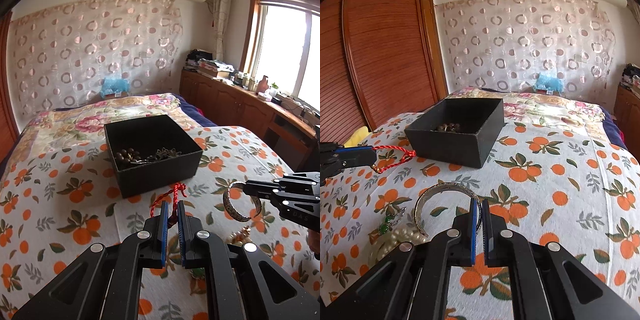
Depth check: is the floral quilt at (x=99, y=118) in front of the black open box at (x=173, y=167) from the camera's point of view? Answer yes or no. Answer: No.
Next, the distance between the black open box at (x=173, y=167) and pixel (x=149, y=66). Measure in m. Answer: The real-world distance between the black open box at (x=173, y=167) and pixel (x=149, y=66) is approximately 2.01 meters.
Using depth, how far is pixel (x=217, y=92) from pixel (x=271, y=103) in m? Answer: The vector from pixel (x=217, y=92) to pixel (x=271, y=103) has a length of 0.62 meters.
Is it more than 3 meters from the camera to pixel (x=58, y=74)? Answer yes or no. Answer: No.
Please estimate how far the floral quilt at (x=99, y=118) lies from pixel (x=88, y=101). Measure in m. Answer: Measured in 3D, the distance from the floral quilt at (x=99, y=118) to pixel (x=88, y=101) is 0.99 meters.
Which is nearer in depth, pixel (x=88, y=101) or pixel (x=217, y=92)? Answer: Of pixel (x=88, y=101) and pixel (x=217, y=92), the camera is closer to pixel (x=217, y=92).
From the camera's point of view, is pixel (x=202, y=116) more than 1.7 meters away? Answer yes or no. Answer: No.
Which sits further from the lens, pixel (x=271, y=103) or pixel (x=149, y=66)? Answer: Of the pair pixel (x=149, y=66) and pixel (x=271, y=103), the one farther out is pixel (x=149, y=66).
